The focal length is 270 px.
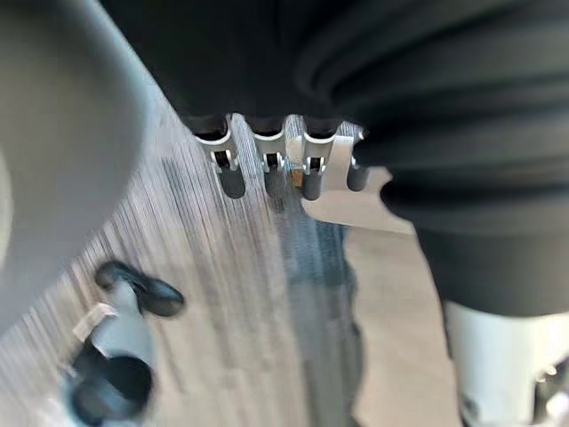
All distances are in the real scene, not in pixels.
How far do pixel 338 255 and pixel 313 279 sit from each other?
0.10m

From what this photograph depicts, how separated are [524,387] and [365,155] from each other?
0.08 meters

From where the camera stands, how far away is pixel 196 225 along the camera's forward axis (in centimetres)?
62.3

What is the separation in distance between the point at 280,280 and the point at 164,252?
294 millimetres

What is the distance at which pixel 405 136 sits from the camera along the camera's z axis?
2.29 inches

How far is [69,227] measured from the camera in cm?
12.2

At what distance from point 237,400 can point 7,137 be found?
915 millimetres

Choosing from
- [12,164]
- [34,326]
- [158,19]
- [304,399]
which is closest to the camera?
[158,19]

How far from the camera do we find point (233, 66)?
2.78 inches

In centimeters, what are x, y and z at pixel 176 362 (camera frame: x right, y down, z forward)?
(-30.9, 37.5, 72.2)

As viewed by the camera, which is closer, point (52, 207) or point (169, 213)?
point (52, 207)

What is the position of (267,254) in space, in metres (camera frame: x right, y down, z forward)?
(-0.064, 0.084, 0.692)

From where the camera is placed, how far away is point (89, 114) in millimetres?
116

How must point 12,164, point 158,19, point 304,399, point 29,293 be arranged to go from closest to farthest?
point 158,19, point 12,164, point 29,293, point 304,399

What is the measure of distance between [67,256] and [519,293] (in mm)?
180

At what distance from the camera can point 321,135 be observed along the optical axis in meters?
0.13

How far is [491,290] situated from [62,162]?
6.00 inches

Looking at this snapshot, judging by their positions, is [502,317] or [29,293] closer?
[502,317]

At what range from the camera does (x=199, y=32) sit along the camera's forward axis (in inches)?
2.47

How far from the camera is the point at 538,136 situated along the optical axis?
0.05 metres

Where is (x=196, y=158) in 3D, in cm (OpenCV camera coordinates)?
(-21.0, -13.9, 59.0)

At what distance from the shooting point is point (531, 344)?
0.236ft

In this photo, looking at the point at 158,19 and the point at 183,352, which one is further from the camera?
the point at 183,352
